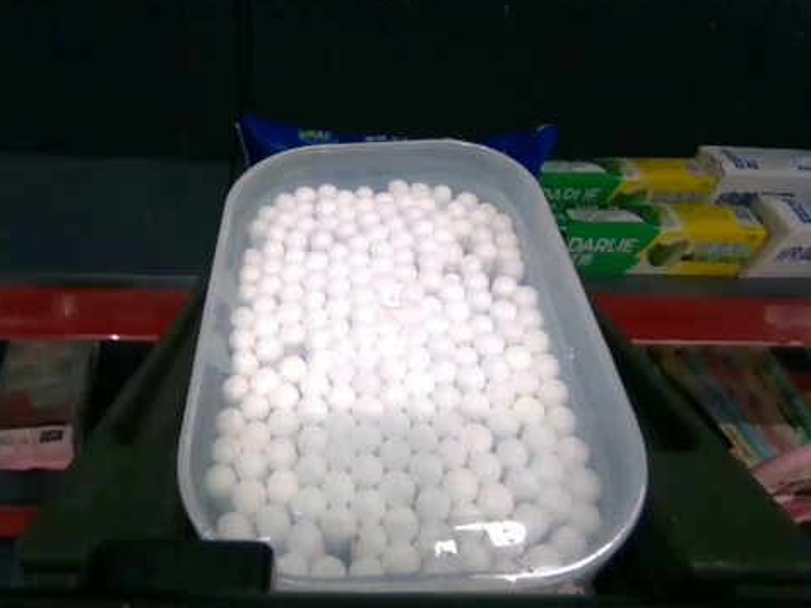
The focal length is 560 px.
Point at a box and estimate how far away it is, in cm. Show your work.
Location: (656, 238)
Edge pixels: (662, 272), (663, 203)
Apparent size = √((663 − 662)² + (272 − 203)²) = 69 px
Physical size ≈ 5.0 cm
Distance from the camera = focal length × physical size / apparent size = 560 × 5.0 / 69 = 40.6 cm
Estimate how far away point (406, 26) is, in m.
0.558
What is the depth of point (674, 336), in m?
0.425
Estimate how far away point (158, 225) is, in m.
0.423
